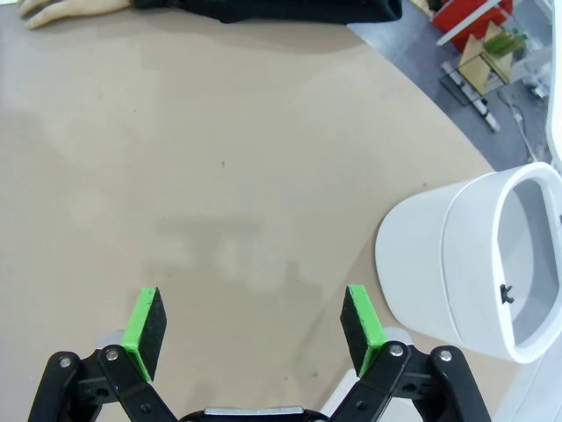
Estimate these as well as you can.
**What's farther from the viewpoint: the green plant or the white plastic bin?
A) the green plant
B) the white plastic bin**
A) the green plant

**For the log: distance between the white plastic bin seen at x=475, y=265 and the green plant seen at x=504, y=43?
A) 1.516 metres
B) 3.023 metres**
A) 1.516 metres

